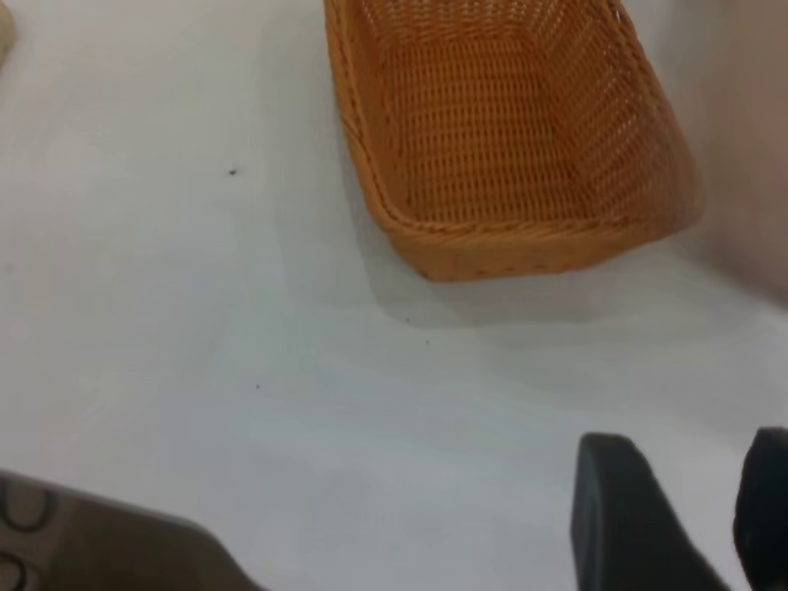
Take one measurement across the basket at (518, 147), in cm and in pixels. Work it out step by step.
Real size: about 19.7 cm
Opposite edges: (349, 144), (674, 116)
Size in pixels = sqrt((674 - 349)^2 + (144 - 116)^2) = 326 px
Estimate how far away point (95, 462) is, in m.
0.42
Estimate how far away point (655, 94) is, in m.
0.46
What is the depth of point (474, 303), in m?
0.49
